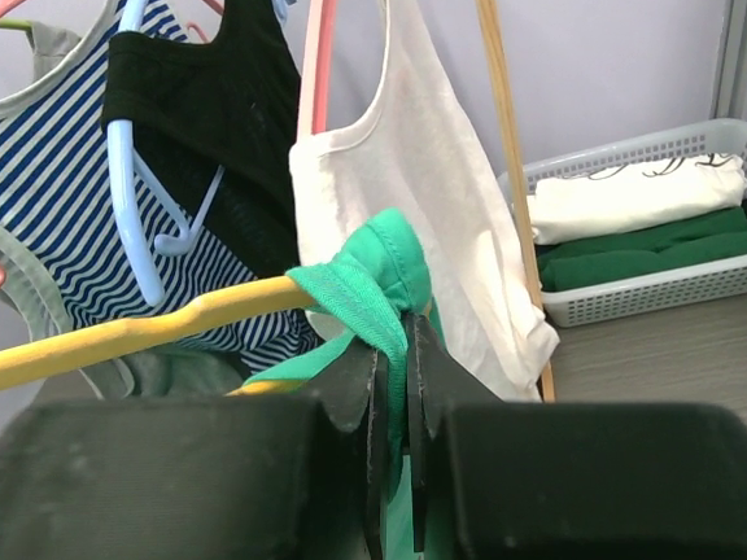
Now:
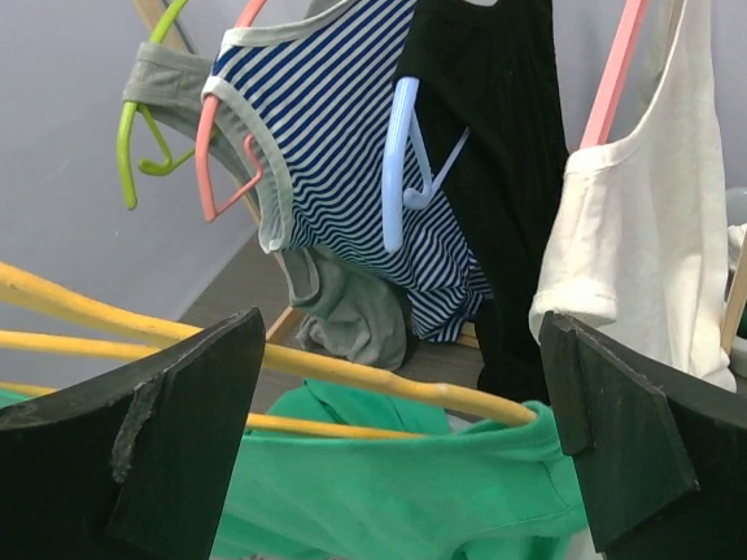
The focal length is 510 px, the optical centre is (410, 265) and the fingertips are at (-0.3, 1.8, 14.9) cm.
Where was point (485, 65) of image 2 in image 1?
[219, 100]
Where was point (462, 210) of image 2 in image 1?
[242, 248]
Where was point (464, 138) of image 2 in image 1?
[219, 176]
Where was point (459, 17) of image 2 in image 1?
[167, 55]
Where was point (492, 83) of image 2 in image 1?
[233, 118]
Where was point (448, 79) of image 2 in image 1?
[171, 118]
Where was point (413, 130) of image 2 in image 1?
[143, 174]
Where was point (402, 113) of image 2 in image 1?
[121, 158]
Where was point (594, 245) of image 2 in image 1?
[339, 230]
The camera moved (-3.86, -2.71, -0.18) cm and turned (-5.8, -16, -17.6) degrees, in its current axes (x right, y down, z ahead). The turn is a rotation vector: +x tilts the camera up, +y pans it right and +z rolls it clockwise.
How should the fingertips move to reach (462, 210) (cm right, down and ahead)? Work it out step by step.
Match in image 1: (242, 248)
Lens distortion: small
Without the rotation = (242, 248) rotated by (5.8, 16, 17.6) degrees = (407, 171)
Parallax in x = 407 - 462 = -55 px
Pixels from centre = 407 - 410 = -3 px
Depth = (focal length * move right - pixels from centre * move ahead) / parallax = (510 * (-3.86) - (-3) * (-0.18)) / (-55) = (-1968.6 - 0.54) / (-55) = -1969.14 / (-55) = 35.8 cm
Right of the camera = (x - centre x) * depth / focal length = (462 - 410) * 35.8 / 510 = 3.7 cm
Down from the camera = (y - centre y) * depth / focal length = (210 - 265) * 35.8 / 510 = -3.9 cm
From the fingertips = (right, down, depth) - fingertips = (3.7, -3.9, 35.8) - (-0.3, 1.8, 14.9) = (4.0, -5.7, 20.9) cm
Between the fingers? no
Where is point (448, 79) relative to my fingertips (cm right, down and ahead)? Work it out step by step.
Match in image 1: (171, 118)
Lens distortion: small
Without the rotation = (171, 118) rotated by (5.8, 16, 17.6) degrees = (380, 31)
Parallax in x = 380 - 448 = -68 px
Pixels from centre = 380 - 410 = -30 px
Depth = (focal length * move right - pixels from centre * move ahead) / parallax = (510 * (-3.86) - (-30) * (-0.18)) / (-68) = (-1968.6 - 5.4) / (-68) = -1974 / (-68) = 29.0 cm
Right of the camera = (x - centre x) * depth / focal length = (448 - 410) * 29.0 / 510 = 2.2 cm
Down from the camera = (y - centre y) * depth / focal length = (79 - 265) * 29.0 / 510 = -10.6 cm
From the fingertips = (right, down, depth) - fingertips = (2.2, -10.6, 29.0) - (-0.3, 1.8, 14.9) = (2.5, -12.4, 14.1) cm
Between the fingers? no
